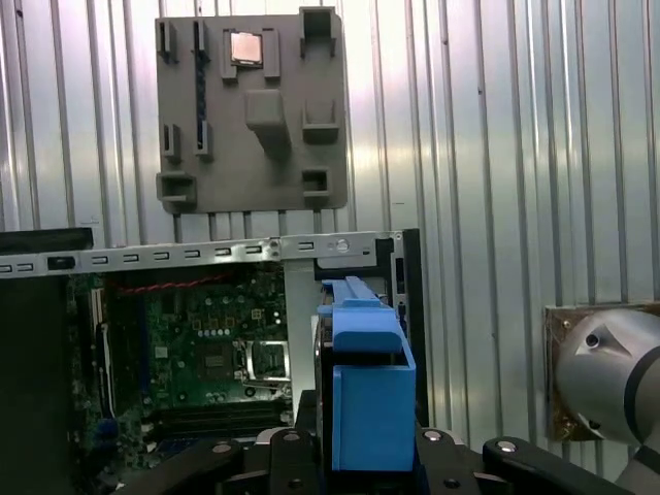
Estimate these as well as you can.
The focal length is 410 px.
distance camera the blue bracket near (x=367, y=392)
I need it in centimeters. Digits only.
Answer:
10.5
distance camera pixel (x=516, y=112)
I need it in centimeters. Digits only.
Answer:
47.5
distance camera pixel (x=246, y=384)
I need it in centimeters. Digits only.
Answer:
44.8
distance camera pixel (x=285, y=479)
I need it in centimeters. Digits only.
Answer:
8.9
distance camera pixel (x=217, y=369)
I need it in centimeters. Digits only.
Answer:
45.0
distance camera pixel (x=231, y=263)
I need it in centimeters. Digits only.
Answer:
31.4
